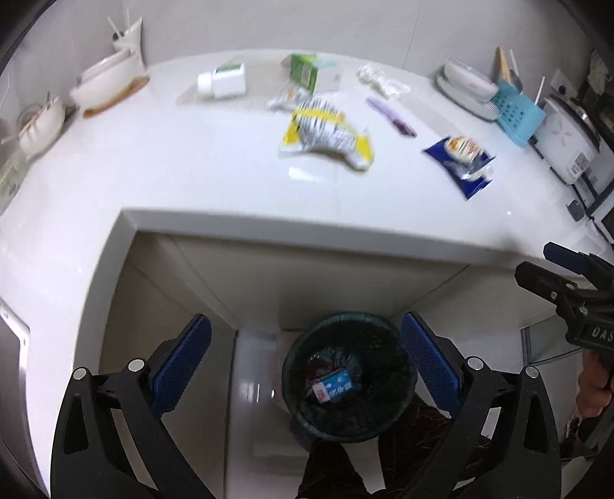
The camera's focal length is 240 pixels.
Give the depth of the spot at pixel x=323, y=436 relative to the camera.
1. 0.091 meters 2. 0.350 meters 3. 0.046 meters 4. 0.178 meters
2. 0.350 meters
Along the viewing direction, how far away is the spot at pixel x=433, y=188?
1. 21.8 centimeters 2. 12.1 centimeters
1. 21.8 centimeters
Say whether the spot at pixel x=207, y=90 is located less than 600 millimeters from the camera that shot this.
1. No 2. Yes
2. Yes
